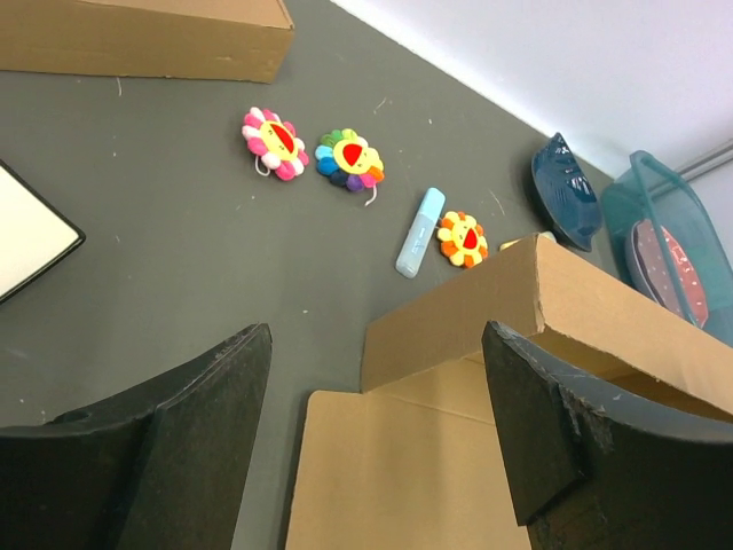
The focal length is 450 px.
Q: Horizontally speaking, would a leftward step take the gripper away from the plain brown cardboard die-cut box at pixel 181,39?
A: no
Q: From the camera's perspective, does the hand sit right or left of the flower at pixel 273,140?
A: right
